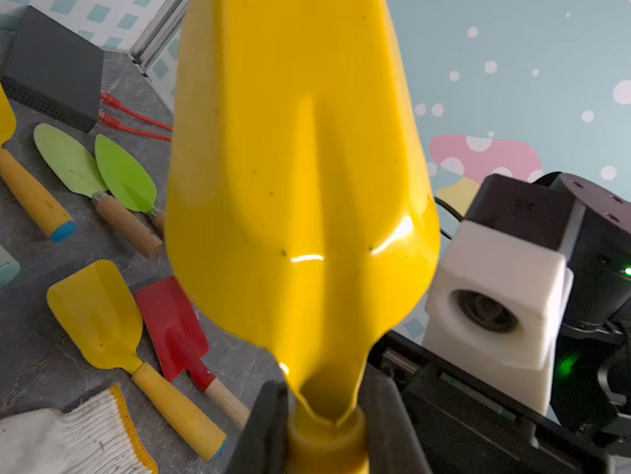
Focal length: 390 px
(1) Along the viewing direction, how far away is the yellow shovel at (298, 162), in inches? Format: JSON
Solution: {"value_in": 2.8}
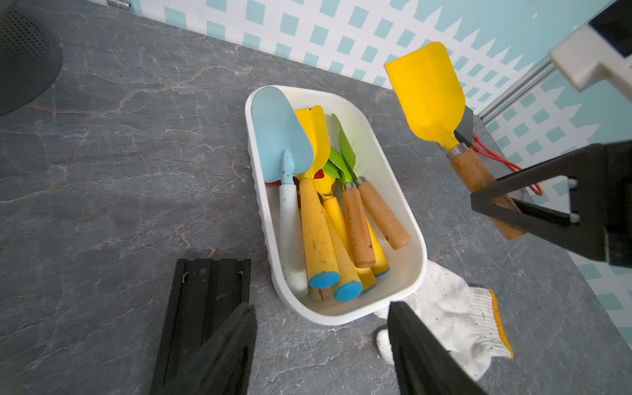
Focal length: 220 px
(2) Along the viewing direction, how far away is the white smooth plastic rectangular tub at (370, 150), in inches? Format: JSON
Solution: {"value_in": 11.3}
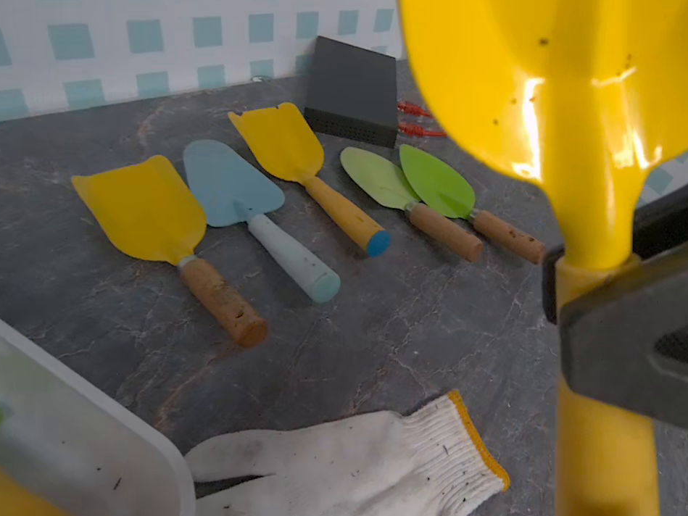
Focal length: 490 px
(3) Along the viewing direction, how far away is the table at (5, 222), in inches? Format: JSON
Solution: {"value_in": 17.1}
